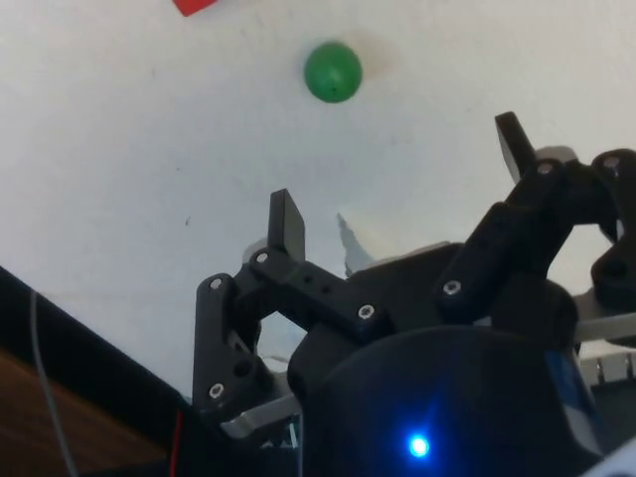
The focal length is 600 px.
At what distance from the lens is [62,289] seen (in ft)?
2.32

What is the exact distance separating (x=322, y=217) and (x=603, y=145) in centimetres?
26.8

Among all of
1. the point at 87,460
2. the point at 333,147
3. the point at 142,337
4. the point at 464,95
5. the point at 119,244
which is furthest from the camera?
the point at 87,460

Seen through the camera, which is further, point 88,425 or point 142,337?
point 88,425

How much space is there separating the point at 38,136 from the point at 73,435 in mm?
721

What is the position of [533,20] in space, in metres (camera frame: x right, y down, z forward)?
(0.159, -0.170, 0.454)

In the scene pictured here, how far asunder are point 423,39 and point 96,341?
56.8cm

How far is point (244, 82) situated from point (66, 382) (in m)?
0.69

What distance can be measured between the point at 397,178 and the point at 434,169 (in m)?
0.04

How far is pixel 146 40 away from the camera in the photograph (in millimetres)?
461

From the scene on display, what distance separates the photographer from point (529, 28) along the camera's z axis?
1.505 ft

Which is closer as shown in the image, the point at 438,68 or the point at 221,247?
the point at 438,68

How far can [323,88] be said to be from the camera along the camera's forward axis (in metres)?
0.45

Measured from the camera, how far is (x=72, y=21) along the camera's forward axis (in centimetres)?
44.8

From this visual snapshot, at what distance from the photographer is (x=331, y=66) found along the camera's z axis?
442 millimetres

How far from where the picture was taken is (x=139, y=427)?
44.00 inches

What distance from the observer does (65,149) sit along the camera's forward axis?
543 mm

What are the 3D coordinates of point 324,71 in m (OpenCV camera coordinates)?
(0.003, -0.131, 0.444)

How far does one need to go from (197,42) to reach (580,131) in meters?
0.34

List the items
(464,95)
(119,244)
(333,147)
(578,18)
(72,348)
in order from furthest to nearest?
1. (72,348)
2. (119,244)
3. (333,147)
4. (464,95)
5. (578,18)

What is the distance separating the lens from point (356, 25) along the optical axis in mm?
453

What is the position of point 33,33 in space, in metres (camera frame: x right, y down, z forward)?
(-0.214, -0.161, 0.455)

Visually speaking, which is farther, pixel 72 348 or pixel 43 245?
pixel 72 348
